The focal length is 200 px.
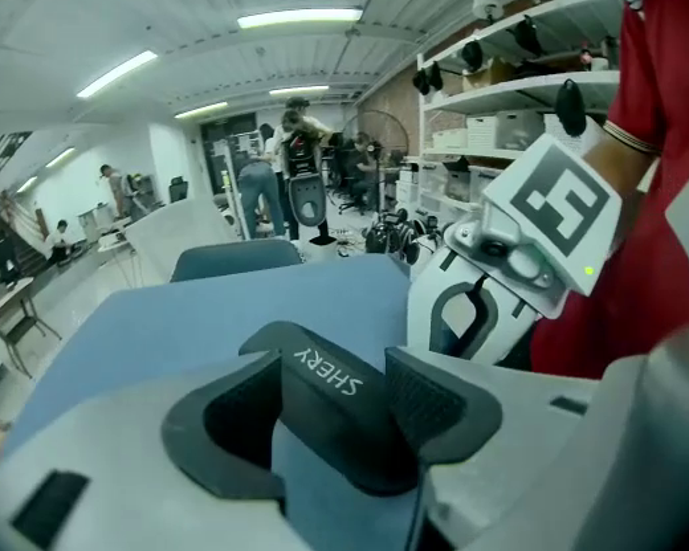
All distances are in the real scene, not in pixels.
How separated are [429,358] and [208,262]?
17.70 inches

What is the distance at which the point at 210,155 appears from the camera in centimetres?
405.7

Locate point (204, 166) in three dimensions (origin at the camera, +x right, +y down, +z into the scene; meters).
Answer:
(-3.710, -2.836, 4.125)

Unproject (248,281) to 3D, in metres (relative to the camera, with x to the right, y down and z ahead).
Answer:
(-0.166, 0.013, 0.325)

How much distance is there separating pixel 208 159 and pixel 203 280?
5.846 m

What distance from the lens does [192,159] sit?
3.833m

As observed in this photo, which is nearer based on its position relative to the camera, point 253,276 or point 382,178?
point 253,276

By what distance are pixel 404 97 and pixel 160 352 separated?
13.972 ft

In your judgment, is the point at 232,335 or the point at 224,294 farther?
the point at 224,294

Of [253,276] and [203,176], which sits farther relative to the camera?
[203,176]

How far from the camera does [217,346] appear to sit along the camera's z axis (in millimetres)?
211

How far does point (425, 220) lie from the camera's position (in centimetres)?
174.2

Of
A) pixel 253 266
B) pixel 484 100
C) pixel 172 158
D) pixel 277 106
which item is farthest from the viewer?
pixel 277 106

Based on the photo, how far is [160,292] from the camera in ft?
0.990

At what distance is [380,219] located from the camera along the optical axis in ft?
5.544

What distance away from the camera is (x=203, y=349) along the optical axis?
0.206m

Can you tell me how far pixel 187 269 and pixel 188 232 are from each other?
0.361 m

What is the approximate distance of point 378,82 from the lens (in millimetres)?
3103

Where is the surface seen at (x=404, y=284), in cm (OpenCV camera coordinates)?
(9.1, 1.4, 29.8)

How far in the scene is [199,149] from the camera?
395.3 cm

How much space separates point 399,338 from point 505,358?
0.111 metres

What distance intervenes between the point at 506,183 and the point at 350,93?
5.895m

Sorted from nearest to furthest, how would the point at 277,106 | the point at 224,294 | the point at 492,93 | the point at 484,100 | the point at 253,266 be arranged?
the point at 224,294
the point at 253,266
the point at 492,93
the point at 484,100
the point at 277,106
